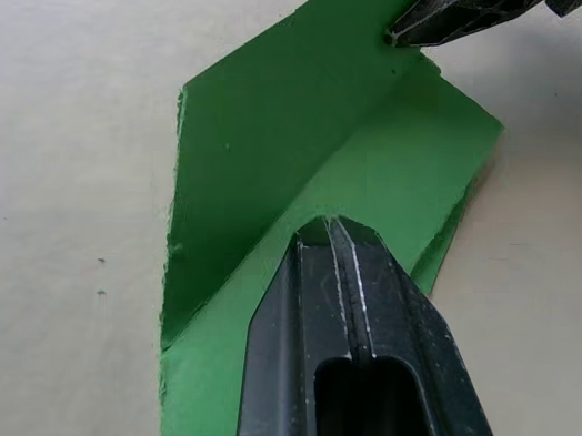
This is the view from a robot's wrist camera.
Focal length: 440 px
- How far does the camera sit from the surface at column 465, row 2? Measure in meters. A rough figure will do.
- 0.11 m
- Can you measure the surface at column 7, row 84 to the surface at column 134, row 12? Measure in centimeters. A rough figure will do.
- 5 cm
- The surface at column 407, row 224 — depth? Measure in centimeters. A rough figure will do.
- 12 cm
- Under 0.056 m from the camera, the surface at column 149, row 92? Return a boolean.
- false
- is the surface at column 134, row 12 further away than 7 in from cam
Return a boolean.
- false
